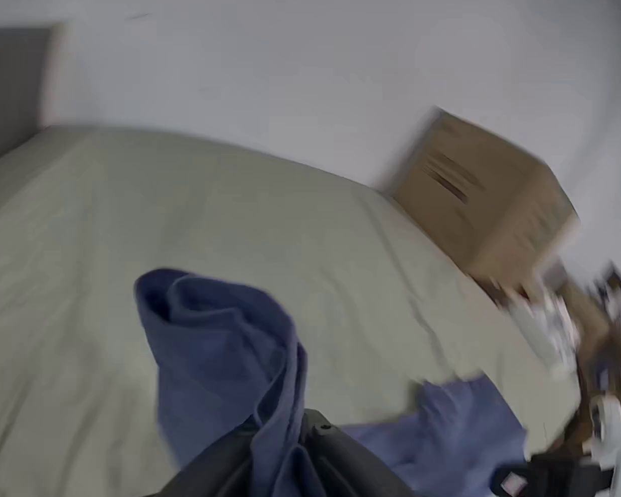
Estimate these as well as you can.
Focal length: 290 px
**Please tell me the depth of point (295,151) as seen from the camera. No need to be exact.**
111 centimetres

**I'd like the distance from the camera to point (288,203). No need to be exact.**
80 centimetres

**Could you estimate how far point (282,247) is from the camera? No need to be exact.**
58 centimetres

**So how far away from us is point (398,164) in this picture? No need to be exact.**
128 centimetres

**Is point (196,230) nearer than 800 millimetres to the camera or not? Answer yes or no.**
yes

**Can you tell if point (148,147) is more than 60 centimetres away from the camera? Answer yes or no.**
yes

